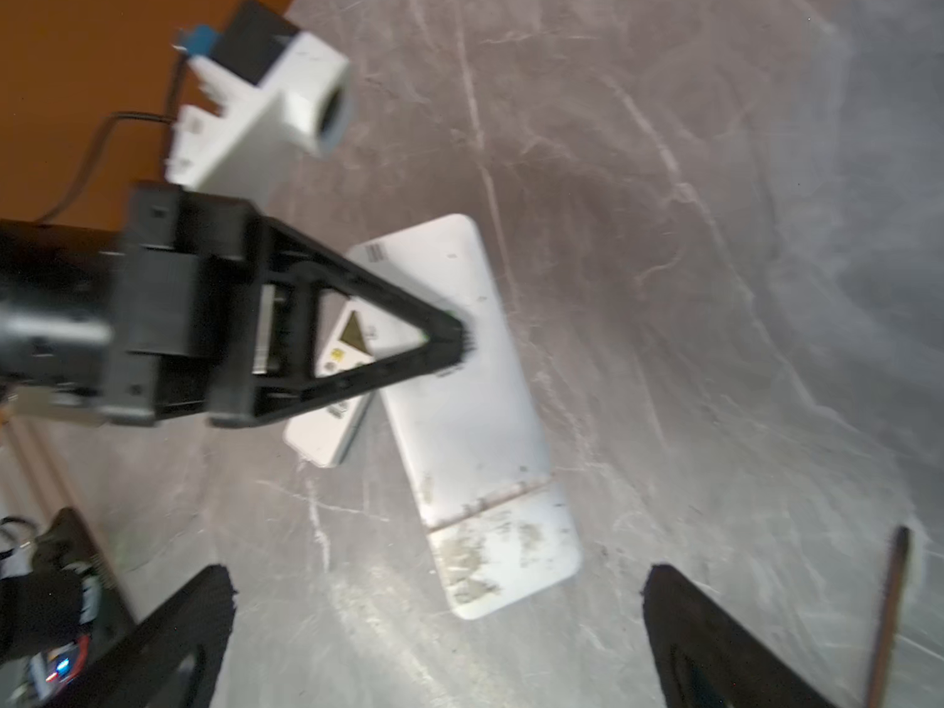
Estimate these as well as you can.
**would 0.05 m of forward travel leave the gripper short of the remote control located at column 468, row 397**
yes

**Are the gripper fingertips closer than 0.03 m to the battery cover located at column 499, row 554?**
no

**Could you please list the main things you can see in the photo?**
Black robot grippers, white handheld objects, a white device, a brown stick, a grey surface

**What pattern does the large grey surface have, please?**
Marble-like pale veins

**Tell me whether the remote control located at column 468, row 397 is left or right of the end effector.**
right

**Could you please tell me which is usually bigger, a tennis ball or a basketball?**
A basketball is usually bigger than a tennis ball.

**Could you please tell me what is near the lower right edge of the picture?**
It is a thin brown stick-like object.

